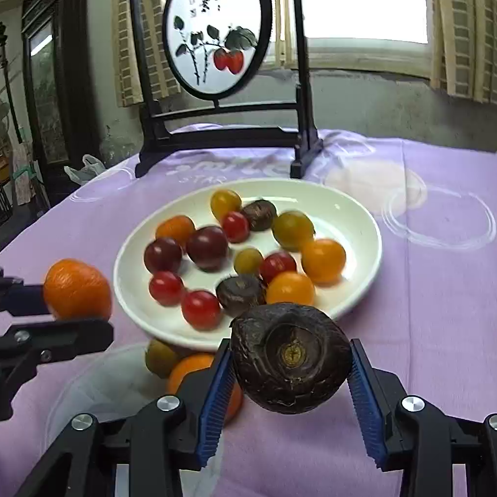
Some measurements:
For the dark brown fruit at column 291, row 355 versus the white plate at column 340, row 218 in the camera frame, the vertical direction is down.
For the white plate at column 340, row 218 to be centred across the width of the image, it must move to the left.
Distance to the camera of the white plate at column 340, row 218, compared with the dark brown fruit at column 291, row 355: farther.
